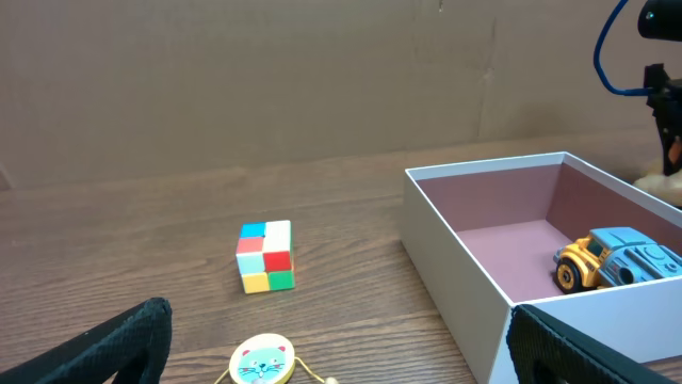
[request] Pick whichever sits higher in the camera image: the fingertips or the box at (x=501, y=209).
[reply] The box at (x=501, y=209)
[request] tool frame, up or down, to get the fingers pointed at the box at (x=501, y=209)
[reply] Down
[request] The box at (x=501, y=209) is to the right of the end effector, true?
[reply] Yes
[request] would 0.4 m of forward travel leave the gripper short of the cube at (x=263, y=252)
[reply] No
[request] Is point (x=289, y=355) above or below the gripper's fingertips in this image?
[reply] Below
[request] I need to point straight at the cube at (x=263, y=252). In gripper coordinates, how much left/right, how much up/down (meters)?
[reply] Left by 0.071 m / down by 0.115 m
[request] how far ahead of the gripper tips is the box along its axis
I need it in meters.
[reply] Roughly 0.290 m
